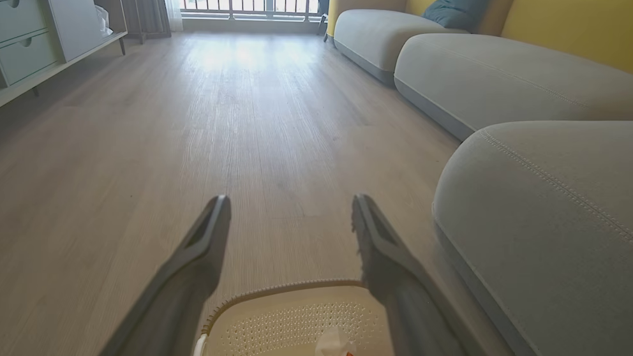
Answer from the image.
From the lens, the surface at 394,0 is about 2.450 meters away.
From the lens, the surface at 410,69 is about 1.542 meters away.
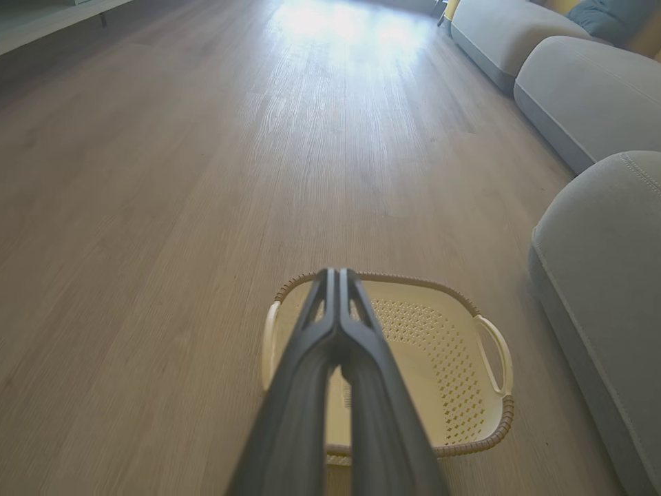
From the lens, the surface at 21,119 is about 0.908 meters away.
From the lens, the surface at 419,114 is about 1.309 meters away.
